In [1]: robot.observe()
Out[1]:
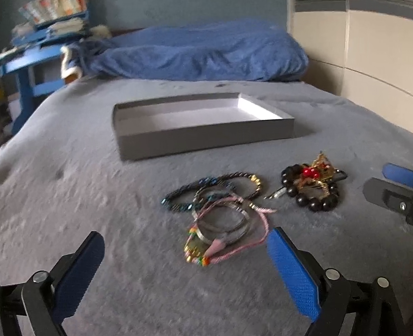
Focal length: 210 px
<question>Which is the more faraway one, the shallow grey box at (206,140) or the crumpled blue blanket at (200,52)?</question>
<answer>The crumpled blue blanket.</answer>
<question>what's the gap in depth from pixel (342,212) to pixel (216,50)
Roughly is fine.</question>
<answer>Approx. 85 cm.</answer>
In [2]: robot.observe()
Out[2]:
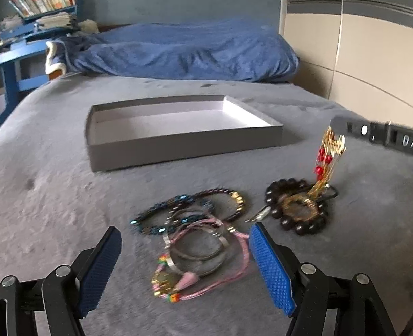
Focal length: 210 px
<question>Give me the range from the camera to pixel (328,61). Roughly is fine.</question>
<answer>Approx. 134 cm.</answer>
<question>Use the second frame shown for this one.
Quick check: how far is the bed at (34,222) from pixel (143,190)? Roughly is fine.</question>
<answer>Approx. 12 cm.</answer>
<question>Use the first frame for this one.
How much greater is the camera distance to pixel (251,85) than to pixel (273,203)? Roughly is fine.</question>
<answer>Approx. 64 cm.</answer>
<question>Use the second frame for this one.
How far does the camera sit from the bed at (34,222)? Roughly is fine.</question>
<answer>Approx. 14 cm.</answer>
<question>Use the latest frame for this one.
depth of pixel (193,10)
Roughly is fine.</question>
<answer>Approx. 145 cm.</answer>
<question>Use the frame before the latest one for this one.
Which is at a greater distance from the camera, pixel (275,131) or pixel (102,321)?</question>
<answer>Pixel (275,131).</answer>
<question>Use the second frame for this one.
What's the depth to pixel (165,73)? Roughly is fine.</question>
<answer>Approx. 95 cm.</answer>
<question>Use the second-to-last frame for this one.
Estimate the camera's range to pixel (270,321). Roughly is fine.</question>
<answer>Approx. 10 cm.</answer>
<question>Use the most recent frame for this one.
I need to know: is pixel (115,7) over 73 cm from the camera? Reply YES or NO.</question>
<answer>YES.</answer>
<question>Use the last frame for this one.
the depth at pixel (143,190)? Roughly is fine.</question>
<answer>Approx. 21 cm.</answer>
